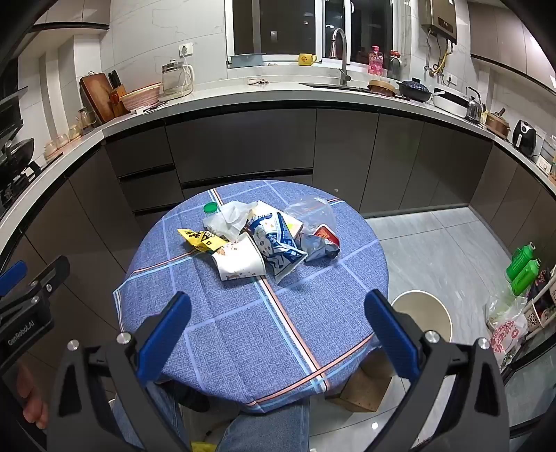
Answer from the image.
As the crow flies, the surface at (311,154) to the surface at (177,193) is sixty-nine centimetres.
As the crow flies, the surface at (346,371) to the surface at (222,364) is eighteen centimetres.
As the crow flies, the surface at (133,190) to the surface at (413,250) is one hundred sixty-four centimetres.
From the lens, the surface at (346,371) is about twenty-six centimetres away.
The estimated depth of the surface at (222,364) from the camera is twenty-six centimetres.
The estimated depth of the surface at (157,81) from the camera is ninety-seven centimetres.
